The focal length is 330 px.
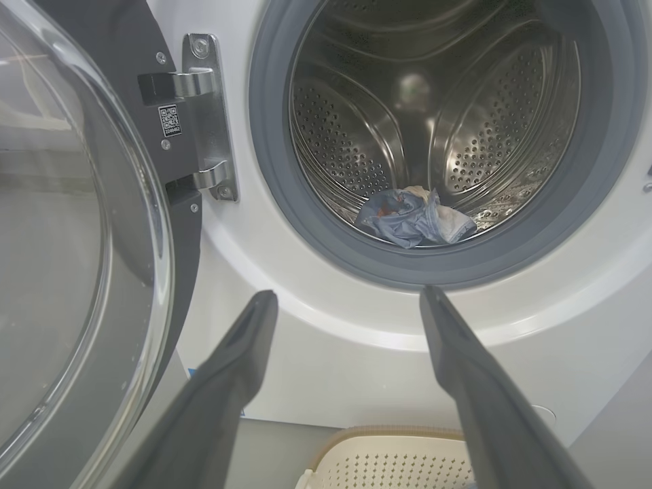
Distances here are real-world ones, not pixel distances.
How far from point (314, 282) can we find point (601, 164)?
29.9cm

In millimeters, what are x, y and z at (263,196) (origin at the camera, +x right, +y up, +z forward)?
(-62, 47, 338)

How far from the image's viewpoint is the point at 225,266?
1.176ft

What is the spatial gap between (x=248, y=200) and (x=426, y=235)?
8.19 inches

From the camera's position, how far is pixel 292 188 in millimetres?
337

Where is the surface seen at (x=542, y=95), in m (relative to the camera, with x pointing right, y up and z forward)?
(0.387, 0.268, 0.566)

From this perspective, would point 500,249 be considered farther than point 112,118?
Yes

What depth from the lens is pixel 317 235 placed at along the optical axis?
0.353m

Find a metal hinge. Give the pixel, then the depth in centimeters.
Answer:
(208,115), 30.4 centimeters

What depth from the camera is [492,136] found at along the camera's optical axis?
0.623 metres

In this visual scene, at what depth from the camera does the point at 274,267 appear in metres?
0.369

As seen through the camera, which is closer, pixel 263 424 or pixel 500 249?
pixel 500 249

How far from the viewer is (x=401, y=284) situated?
35.1 cm

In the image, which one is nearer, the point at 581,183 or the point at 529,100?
the point at 581,183

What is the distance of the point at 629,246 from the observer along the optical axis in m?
0.280

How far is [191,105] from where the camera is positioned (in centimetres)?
29.8

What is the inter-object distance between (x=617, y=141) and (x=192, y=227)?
37.6 centimetres

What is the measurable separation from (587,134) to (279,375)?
438mm

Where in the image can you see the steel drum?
(432, 102)
